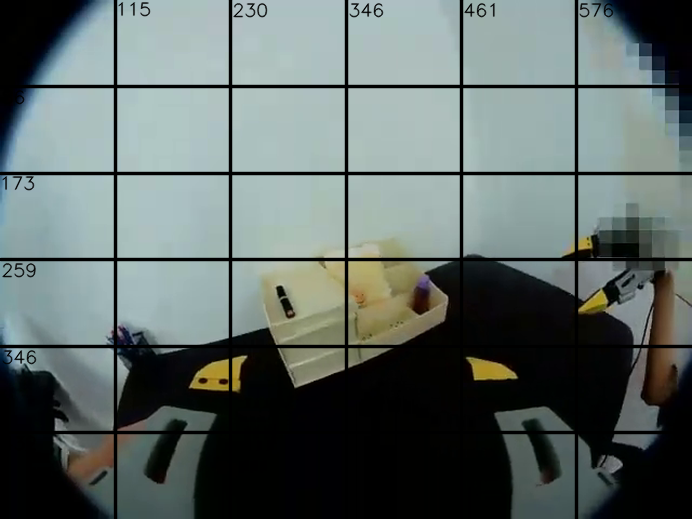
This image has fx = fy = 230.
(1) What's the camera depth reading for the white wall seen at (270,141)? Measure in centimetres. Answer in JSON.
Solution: {"estimate_cm": 39.6}
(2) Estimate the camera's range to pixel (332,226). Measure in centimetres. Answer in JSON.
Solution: {"estimate_cm": 51.8}
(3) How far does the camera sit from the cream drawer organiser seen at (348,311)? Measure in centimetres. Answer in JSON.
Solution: {"estimate_cm": 34.9}
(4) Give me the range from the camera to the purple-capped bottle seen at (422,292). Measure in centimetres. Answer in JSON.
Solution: {"estimate_cm": 45.4}
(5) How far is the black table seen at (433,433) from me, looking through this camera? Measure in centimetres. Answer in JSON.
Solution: {"estimate_cm": 24.1}
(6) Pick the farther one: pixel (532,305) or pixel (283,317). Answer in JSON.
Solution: {"estimate": "pixel (532,305)"}
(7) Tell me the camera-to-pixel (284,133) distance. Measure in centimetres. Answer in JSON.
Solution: {"estimate_cm": 40.3}
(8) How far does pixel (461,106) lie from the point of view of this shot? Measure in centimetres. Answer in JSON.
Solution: {"estimate_cm": 57.5}
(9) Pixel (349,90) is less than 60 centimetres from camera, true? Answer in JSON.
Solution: {"estimate": true}
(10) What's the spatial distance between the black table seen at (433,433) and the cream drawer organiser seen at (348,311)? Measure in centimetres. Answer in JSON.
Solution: {"estimate_cm": 23.2}
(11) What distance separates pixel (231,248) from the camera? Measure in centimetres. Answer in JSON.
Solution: {"estimate_cm": 43.1}
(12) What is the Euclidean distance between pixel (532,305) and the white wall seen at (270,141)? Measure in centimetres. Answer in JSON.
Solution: {"estimate_cm": 72.5}
